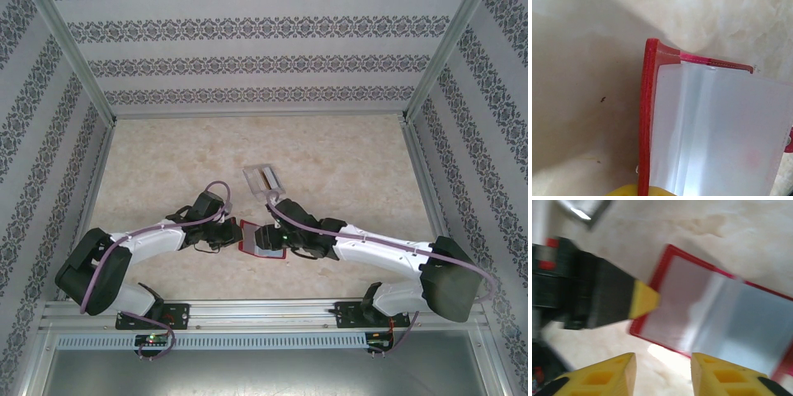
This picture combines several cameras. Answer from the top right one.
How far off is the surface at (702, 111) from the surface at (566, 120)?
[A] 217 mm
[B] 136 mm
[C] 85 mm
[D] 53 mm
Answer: C
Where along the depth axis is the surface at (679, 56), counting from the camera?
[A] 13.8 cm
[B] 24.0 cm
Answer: A
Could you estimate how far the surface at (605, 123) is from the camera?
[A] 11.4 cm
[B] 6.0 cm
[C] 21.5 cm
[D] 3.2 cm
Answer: A
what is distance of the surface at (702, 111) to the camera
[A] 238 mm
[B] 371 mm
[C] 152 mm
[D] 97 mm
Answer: C
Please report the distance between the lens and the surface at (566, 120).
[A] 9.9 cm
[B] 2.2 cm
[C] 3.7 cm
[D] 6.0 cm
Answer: A
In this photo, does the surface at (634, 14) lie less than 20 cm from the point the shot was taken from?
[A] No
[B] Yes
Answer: B
